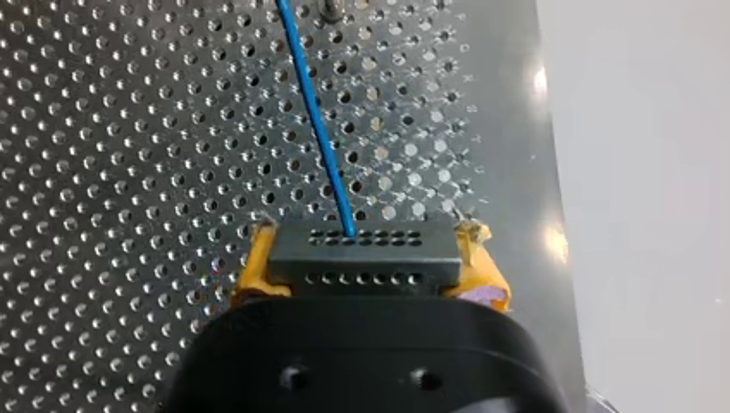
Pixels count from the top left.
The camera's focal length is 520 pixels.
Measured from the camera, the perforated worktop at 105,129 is 370 mm away.
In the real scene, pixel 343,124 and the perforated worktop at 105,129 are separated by 169 mm, point to point.
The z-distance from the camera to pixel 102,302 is 365 mm.
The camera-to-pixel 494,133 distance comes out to 355 mm.
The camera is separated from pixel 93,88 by 373 mm.
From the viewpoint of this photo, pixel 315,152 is 359 mm away.
